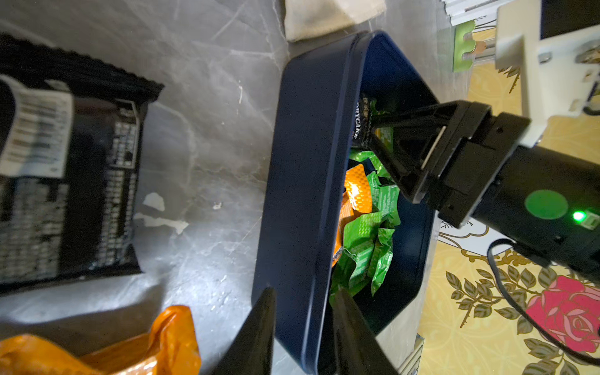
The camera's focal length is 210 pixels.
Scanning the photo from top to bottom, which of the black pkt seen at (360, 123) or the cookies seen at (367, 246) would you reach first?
the black pkt
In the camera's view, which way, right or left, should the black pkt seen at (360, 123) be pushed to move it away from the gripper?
right
